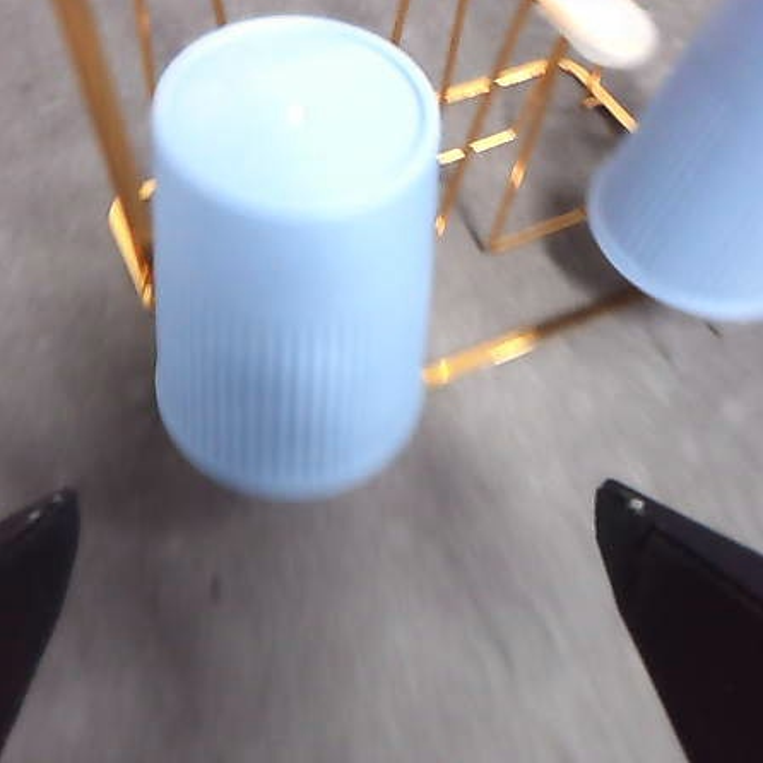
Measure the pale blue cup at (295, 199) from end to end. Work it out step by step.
Real size ≈ 12.7 cm
Edge pixels: (295, 17), (295, 498)
Apparent size = 498 - 17 = 481 px
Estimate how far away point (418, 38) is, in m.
0.381
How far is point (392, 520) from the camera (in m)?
0.269
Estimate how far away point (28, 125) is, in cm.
34.1
